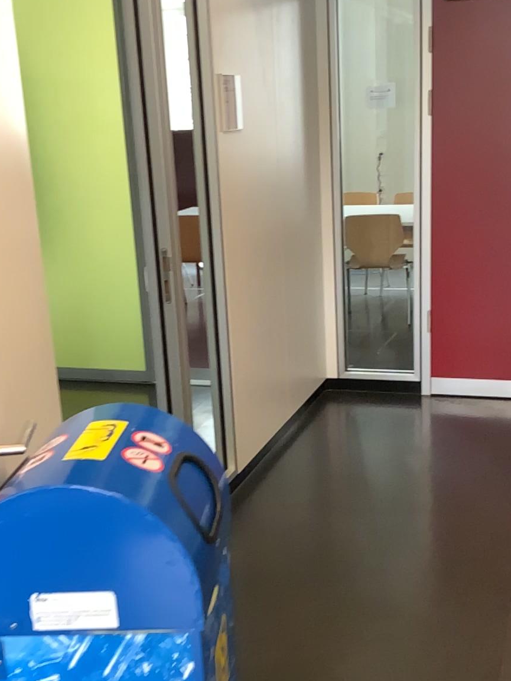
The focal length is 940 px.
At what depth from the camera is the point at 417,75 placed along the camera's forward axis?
4814 mm

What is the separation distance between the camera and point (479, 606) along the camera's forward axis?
2.96 m

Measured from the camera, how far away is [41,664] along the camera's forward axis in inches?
54.6

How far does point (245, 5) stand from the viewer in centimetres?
411

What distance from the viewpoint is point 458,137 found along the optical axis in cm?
484

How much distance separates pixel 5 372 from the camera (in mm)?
1883

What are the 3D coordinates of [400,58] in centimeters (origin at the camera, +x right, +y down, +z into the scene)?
(75, -145, 490)

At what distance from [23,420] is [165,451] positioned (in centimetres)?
50

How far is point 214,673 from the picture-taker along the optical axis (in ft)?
4.83

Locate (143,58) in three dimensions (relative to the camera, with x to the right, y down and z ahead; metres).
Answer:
(-0.37, -0.93, 3.17)

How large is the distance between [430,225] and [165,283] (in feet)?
6.86

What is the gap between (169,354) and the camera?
338 centimetres

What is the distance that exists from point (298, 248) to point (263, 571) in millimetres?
1938

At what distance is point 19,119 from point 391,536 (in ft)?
6.99

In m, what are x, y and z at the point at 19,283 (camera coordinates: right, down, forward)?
(-0.49, -0.12, 1.99)

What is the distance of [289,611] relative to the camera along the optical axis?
3.02 meters
